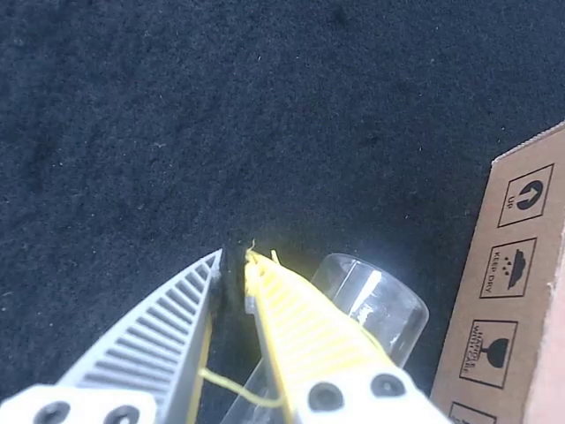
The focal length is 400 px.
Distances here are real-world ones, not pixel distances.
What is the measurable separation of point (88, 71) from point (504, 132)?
0.198 m

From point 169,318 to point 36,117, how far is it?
115mm

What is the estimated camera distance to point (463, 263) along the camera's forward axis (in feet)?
0.586

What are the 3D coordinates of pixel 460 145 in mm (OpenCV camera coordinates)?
(91, -30, 195)

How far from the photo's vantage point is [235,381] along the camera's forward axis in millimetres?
151

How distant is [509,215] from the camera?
0.158 metres

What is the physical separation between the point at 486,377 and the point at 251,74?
152mm

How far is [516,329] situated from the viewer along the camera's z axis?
12.8 cm

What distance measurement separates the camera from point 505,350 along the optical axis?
12.9cm

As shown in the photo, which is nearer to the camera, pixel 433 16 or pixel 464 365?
pixel 464 365

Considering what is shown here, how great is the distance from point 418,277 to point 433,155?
59 mm

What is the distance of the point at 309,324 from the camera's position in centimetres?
9.9

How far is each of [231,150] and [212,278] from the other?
0.070 metres

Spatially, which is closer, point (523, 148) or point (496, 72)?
point (523, 148)

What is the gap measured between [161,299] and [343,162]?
0.349ft

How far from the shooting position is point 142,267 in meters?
0.156

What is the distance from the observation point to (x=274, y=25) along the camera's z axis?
19.7 cm

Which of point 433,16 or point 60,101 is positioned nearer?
point 60,101

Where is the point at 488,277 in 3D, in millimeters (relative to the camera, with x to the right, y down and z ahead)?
(83, 27, 155)

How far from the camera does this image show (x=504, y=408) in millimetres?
119

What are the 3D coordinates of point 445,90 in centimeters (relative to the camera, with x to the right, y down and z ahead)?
(8.7, -5.8, 20.2)
